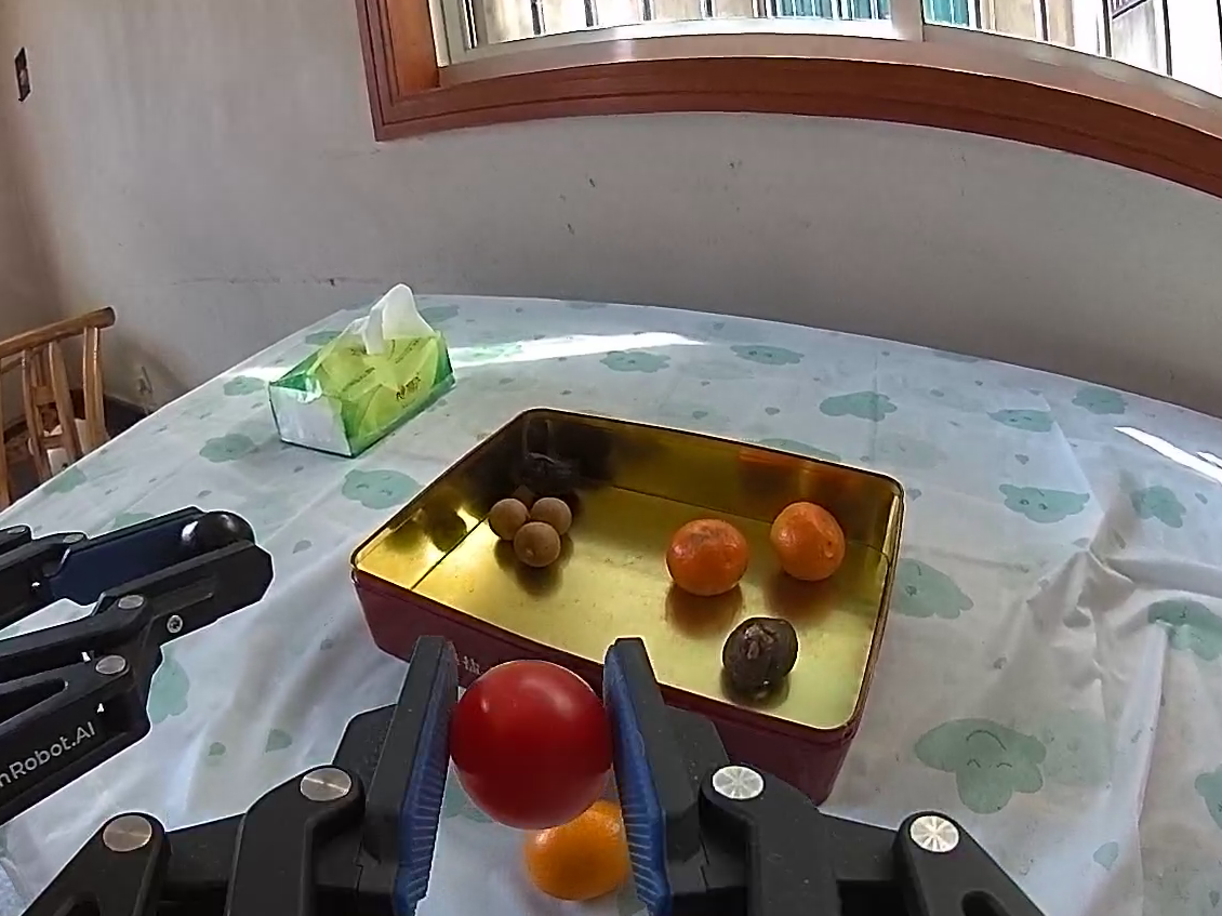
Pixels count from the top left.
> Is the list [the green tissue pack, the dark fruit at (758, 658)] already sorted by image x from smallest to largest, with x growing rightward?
Yes
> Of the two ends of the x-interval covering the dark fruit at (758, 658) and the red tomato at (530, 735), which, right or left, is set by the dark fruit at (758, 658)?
Right
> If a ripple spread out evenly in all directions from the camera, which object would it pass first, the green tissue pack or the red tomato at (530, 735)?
The red tomato
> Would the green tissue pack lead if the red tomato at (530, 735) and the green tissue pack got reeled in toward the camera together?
No
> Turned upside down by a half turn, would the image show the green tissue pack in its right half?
Yes
